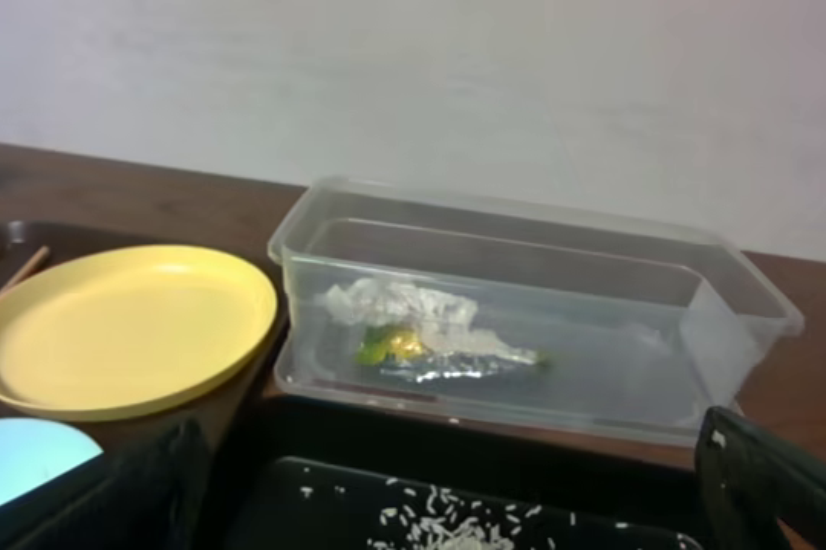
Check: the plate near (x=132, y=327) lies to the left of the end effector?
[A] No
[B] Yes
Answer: [B] Yes
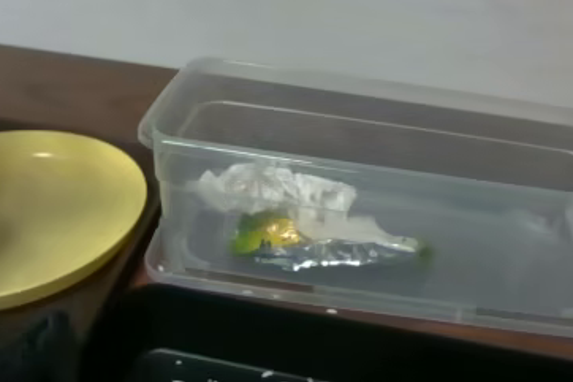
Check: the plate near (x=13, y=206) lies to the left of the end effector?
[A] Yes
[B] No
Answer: [A] Yes
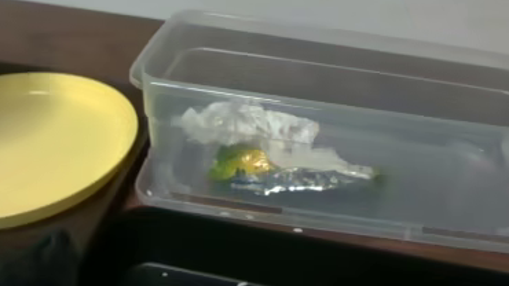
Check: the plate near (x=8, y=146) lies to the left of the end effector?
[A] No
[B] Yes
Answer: [B] Yes
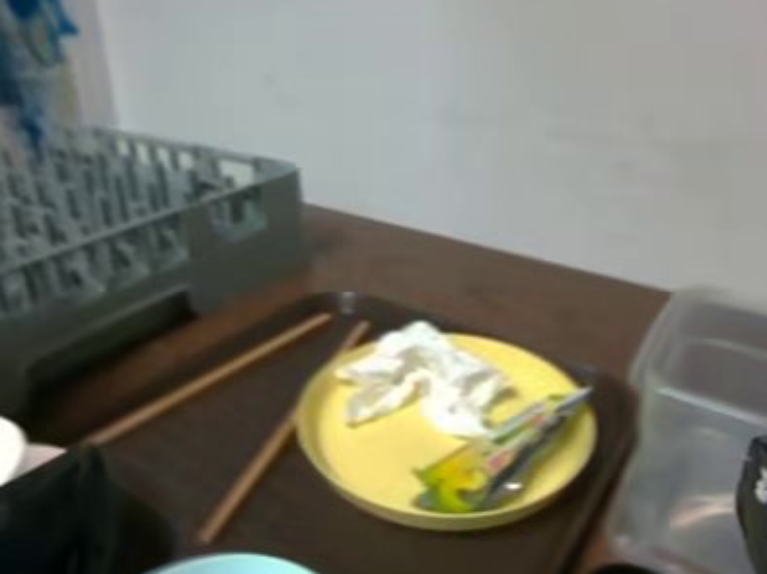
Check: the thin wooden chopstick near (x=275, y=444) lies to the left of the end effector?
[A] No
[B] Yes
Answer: [B] Yes
